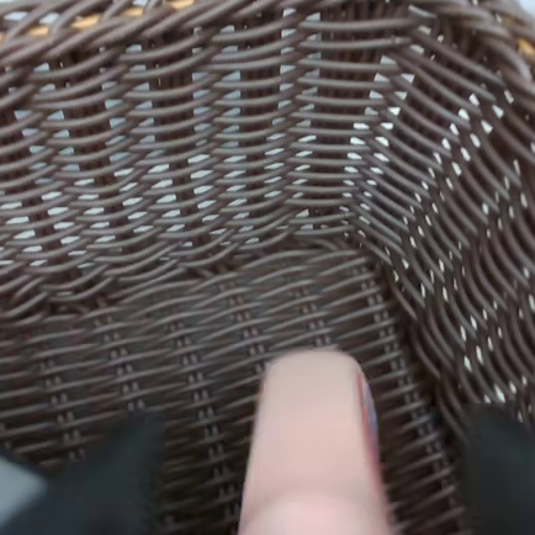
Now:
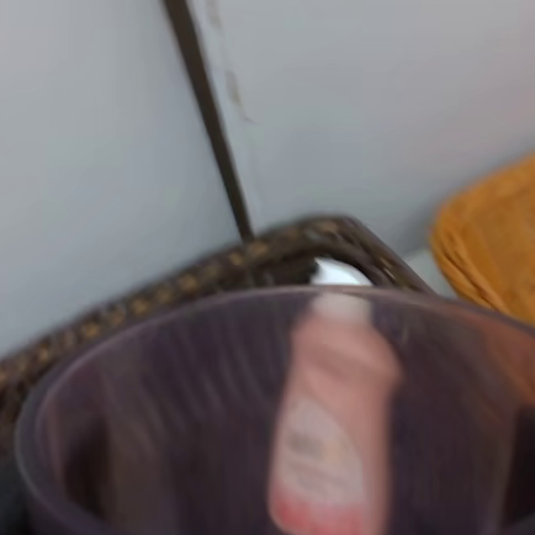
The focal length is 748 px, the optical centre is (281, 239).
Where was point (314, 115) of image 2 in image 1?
out of view
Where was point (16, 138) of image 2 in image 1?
out of view
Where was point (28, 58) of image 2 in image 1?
out of view
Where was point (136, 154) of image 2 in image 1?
out of view
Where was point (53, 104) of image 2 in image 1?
out of view
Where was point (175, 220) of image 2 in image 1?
out of view
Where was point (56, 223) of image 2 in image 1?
out of view
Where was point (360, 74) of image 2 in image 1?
out of view
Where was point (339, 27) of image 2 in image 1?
out of view
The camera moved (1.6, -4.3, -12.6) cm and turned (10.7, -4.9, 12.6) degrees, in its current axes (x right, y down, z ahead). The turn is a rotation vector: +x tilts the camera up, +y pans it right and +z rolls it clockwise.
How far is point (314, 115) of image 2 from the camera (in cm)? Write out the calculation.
Match in image 1: out of view, so can't triangulate
Estimated depth ≈ 39.0 cm
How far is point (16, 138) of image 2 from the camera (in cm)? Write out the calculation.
Match in image 1: out of view, so can't triangulate
Estimated depth ≈ 33.1 cm
